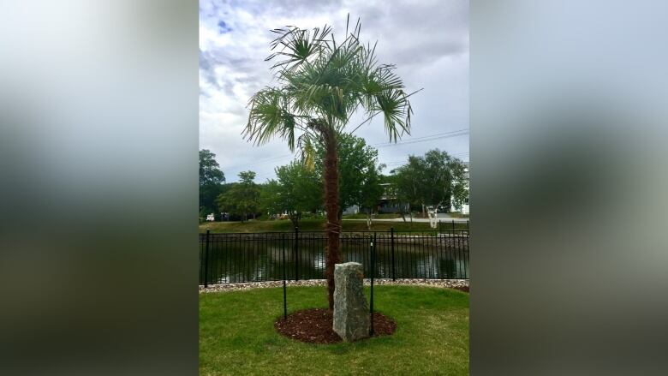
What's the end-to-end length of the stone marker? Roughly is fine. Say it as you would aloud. Three feet.
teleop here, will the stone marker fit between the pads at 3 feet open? Yep.
